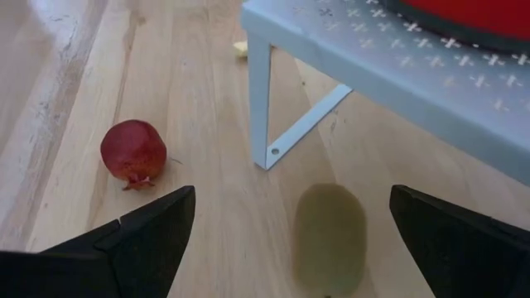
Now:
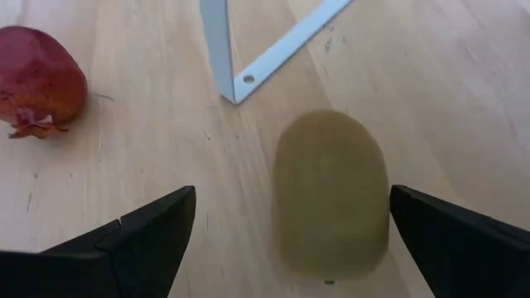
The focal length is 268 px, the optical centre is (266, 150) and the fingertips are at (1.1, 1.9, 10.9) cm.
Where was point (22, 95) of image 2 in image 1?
[136, 165]
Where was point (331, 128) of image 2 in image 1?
[330, 197]
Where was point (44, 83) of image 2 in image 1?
[148, 157]
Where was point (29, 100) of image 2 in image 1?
[138, 168]
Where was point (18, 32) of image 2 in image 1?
[135, 125]
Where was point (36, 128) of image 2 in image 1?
[137, 184]
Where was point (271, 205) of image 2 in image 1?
[289, 245]
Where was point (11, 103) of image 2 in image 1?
[128, 170]
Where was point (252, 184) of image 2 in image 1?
[276, 229]
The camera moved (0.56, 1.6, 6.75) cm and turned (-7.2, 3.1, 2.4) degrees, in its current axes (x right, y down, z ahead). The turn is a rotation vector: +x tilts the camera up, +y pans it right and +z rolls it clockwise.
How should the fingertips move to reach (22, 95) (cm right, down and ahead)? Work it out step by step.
Match in image 1: (136, 165)
Lens distortion: small
Corrected for the turn = (136, 165) rotated by (7.2, -3.1, -2.4) degrees = (118, 137)
Shift in x = 118 - 22 = 96 px
Pixels from centre = 118 - 266 = -148 px
Depth = (focal length * move right - pixels from centre * move ahead) / shift = (268 * 0.56 - (-148) * 6.75) / 96 = (150.08 - (-999)) / 96 = 1149.08 / 96 = 12.0 cm
Right of the camera ≈ -11.1 cm
Down from the camera ≈ -2.5 cm
From the fingertips = (right, down, depth) - fingertips = (-11.1, -2.5, 12.0) - (1.1, 1.9, 10.9) = (-12.2, -4.4, 1.1) cm
Between the fingers? no
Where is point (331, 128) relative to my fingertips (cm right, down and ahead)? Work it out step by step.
Match in image 1: (330, 197)
Lens distortion: small
Corrected for the turn = (330, 197) rotated by (7.2, -3.1, -2.4) degrees = (315, 160)
Shift in y = 160 - 128 = 32 px
Pixels from centre = 160 - 150 = 10 px
Depth = (focal length * move down - pixels from centre * move ahead) / shift = (268 * 1.6 - 10 * 6.75) / 32 = (428.8 - 67.5) / 32 = 361.3 / 32 = 11.3 cm
Right of the camera = (x - centre x) * depth / focal length = (331 - 266) * 11.3 / 268 = 2.7 cm
Down from the camera = (y - centre y) * depth / focal length = (128 - 150) * 11.3 / 268 = -0.9 cm
From the fingertips = (right, down, depth) - fingertips = (2.7, -0.9, 11.3) - (1.1, 1.9, 10.9) = (1.6, -2.8, 0.4) cm
Between the fingers? no
